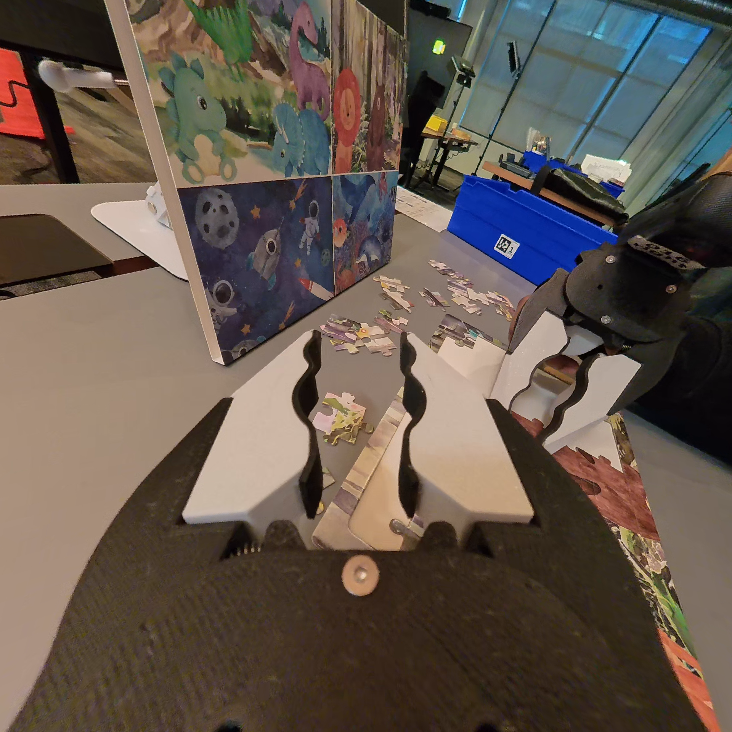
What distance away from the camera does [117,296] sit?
237mm

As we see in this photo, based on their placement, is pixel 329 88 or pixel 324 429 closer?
pixel 324 429

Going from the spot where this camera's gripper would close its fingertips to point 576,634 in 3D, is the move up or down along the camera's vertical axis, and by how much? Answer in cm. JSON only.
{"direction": "down", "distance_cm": 5.3}

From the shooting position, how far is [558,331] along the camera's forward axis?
22.0cm

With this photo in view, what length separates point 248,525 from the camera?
62 millimetres

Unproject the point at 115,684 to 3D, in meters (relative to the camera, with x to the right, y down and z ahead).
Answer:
(-0.032, 0.041, 0.040)

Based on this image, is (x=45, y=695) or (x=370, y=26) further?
(x=370, y=26)

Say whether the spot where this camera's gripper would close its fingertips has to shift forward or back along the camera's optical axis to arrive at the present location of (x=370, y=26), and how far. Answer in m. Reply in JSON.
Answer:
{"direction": "forward", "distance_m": 0.099}

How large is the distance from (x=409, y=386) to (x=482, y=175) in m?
6.090

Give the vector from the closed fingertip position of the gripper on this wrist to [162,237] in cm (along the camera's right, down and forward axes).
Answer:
(-20.5, -11.5, 15.7)

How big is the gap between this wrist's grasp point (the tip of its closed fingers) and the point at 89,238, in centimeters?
29.8

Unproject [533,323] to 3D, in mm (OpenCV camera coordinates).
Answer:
(122, -31, 225)

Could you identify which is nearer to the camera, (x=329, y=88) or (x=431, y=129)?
(x=329, y=88)

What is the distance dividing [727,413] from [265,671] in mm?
432

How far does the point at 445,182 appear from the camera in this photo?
470.4 centimetres

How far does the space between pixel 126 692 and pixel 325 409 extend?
0.181 m

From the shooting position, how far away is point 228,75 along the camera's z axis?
0.161 m

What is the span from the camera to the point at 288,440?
0.079 meters

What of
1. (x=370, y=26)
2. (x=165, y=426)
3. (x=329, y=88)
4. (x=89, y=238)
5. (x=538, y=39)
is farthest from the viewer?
(x=538, y=39)

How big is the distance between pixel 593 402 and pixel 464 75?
4070 mm

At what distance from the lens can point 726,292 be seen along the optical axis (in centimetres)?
161.4

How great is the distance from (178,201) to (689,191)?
25.1 centimetres

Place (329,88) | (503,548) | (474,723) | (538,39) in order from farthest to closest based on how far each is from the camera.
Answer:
1. (538,39)
2. (329,88)
3. (503,548)
4. (474,723)

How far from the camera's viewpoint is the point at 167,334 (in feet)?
0.740

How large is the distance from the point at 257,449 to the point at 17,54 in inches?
113.42

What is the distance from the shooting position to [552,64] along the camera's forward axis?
4.551 metres

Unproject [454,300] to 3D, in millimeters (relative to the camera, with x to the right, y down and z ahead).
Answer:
(119, -87, 413)
